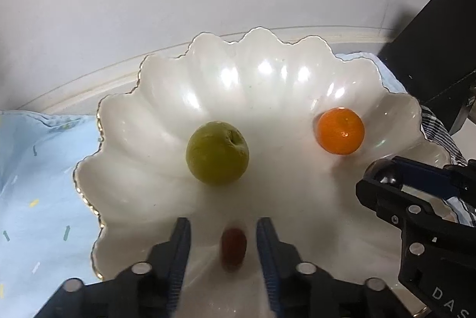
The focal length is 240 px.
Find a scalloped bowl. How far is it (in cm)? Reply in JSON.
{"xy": [133, 118], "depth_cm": 18.5}
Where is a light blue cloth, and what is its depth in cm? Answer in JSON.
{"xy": [34, 180], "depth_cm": 20.5}
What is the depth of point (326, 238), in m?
0.164
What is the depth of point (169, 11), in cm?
19.5
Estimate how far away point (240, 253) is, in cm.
15.2
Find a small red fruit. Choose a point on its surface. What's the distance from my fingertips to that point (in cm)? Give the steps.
Where the fingertips would meet: pixel (223, 225), depth ≈ 13.1 cm
Small red fruit: pixel (234, 247), depth ≈ 15.1 cm
Ahead = object depth - fingertip depth = 15.1 - 13.1 = 2.0 cm
Right of the fingertips ≈ 0.7 cm
Down from the fingertips ≈ 2.1 cm
Distance = √(ahead² + right² + down²) = √(2.0² + 0.7² + 2.1²) = 3.0 cm
